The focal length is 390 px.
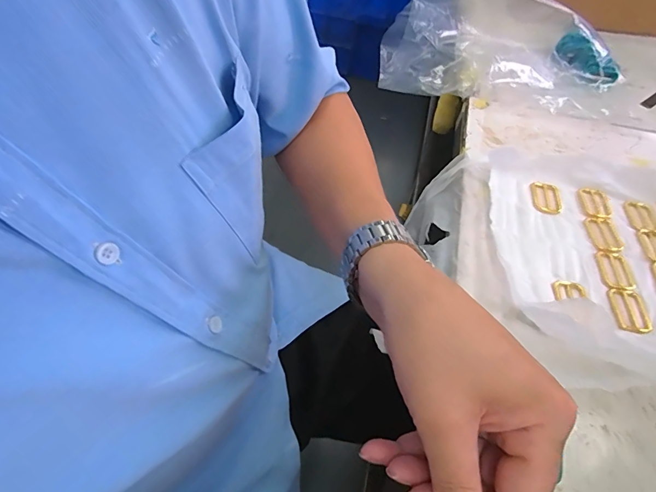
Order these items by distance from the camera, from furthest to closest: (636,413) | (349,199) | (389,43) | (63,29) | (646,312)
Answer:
(389,43)
(646,312)
(636,413)
(349,199)
(63,29)

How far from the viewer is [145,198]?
193 millimetres

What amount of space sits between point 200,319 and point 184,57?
0.149m

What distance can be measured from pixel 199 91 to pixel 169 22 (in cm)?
3.3

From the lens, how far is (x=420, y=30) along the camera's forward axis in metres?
0.529

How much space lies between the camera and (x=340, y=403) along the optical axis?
0.462 meters

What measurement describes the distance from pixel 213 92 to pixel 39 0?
0.080 meters

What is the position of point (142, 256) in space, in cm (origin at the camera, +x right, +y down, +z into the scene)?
(-9.6, 0.5, 20.1)

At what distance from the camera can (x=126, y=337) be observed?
0.204m

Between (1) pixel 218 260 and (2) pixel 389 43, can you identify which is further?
(2) pixel 389 43

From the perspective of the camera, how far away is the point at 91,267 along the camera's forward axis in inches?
7.15

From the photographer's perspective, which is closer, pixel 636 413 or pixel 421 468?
pixel 421 468

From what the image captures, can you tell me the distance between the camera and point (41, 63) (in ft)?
0.480

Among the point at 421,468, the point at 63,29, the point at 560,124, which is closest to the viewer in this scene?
the point at 63,29

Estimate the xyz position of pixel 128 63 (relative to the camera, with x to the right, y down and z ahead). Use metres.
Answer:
(-0.086, -0.079, 0.168)

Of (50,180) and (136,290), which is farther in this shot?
(136,290)

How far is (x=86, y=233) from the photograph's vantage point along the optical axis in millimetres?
177

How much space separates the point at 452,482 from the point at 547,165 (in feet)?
1.337

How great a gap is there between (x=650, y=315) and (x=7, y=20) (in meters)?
0.500

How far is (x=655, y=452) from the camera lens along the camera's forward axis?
30.1 centimetres

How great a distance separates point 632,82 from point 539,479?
2.387 ft

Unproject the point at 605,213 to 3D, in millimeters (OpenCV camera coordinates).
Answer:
(317, -37, 444)

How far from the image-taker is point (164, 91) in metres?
0.184
